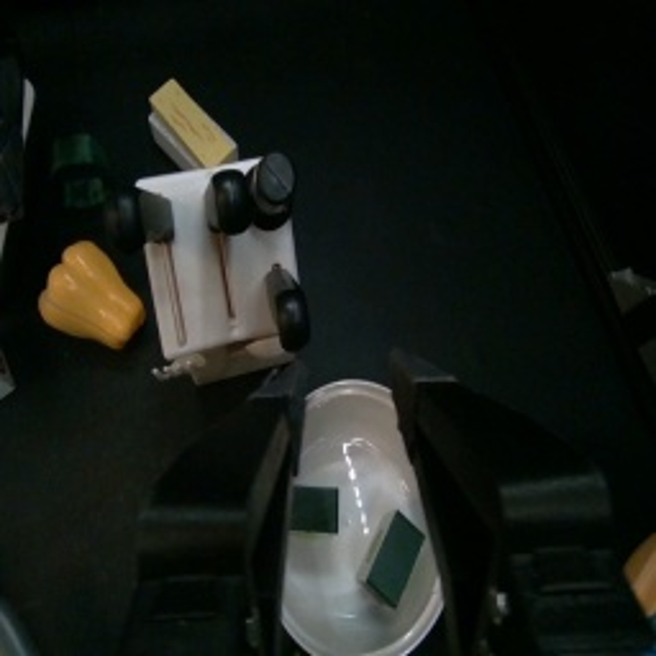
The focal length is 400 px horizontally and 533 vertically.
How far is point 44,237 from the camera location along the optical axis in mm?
327

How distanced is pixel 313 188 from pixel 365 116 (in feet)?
0.292

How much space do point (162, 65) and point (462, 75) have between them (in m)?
0.316

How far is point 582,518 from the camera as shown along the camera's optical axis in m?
0.070

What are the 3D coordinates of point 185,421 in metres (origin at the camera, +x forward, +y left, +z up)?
(0.286, 0.101, -0.049)

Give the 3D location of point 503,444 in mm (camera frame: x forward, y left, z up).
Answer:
(83, -36, -18)

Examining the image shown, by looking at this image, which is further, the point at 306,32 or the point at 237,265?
the point at 306,32

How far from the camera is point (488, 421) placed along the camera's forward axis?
0.301 feet

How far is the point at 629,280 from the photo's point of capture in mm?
353

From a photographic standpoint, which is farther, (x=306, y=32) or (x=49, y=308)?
(x=306, y=32)

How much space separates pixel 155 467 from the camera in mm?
274

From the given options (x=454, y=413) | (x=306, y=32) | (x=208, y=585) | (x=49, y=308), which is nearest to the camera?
(x=208, y=585)

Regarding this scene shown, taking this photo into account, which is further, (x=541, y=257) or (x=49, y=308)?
(x=541, y=257)

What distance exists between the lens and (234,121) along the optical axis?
38.5 cm

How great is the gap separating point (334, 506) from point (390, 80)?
13.25 inches

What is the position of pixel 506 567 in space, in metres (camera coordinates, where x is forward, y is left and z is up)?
(0.072, -0.032, -0.032)

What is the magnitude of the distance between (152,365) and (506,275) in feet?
0.976

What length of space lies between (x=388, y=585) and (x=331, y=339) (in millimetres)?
139

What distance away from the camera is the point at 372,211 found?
36.3 centimetres

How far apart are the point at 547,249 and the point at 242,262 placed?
297mm

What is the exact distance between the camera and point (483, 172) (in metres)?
0.391

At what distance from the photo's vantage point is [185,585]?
70mm

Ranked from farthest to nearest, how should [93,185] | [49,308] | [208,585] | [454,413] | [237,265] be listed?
[93,185] > [49,308] > [237,265] > [454,413] > [208,585]
